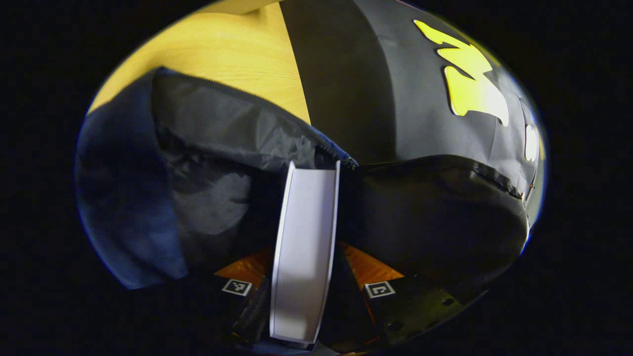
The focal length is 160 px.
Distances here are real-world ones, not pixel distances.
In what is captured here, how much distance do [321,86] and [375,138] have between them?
161mm

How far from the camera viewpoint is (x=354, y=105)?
0.874ft

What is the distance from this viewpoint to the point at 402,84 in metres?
0.211

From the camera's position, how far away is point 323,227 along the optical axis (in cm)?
10.2

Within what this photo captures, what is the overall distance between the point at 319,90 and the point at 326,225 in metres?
0.286

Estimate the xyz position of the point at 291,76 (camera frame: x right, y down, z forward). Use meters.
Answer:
(-0.039, -0.190, 0.200)

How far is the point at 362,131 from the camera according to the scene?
0.295 m

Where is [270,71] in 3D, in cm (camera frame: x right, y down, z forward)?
(-5.6, -15.7, 14.7)

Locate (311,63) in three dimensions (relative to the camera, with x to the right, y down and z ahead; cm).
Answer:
(-0.8, -26.4, 22.8)

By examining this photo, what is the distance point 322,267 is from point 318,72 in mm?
338

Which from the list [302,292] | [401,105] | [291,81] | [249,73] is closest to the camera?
[302,292]

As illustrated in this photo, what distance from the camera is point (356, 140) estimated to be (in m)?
0.309

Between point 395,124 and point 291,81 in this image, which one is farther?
point 395,124

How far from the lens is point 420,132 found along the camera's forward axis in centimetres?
25.9

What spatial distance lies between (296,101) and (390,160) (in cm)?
23.8

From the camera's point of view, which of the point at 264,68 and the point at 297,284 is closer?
the point at 297,284

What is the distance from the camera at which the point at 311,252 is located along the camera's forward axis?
94mm

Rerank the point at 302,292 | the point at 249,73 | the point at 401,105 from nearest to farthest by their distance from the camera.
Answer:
the point at 302,292 → the point at 249,73 → the point at 401,105

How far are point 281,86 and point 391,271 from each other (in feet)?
0.855

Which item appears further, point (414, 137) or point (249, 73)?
point (414, 137)

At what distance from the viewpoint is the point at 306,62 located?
226mm

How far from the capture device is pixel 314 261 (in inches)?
3.57

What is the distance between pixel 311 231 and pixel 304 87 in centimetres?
30.0
